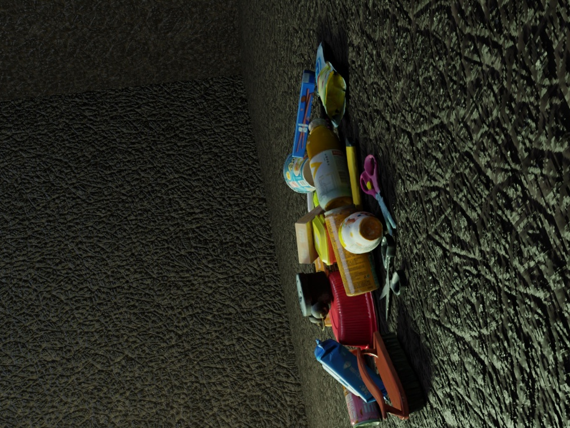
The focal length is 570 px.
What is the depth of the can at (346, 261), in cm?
95.0
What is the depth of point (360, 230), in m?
0.838
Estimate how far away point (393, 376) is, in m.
0.815
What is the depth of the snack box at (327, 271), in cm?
118.2
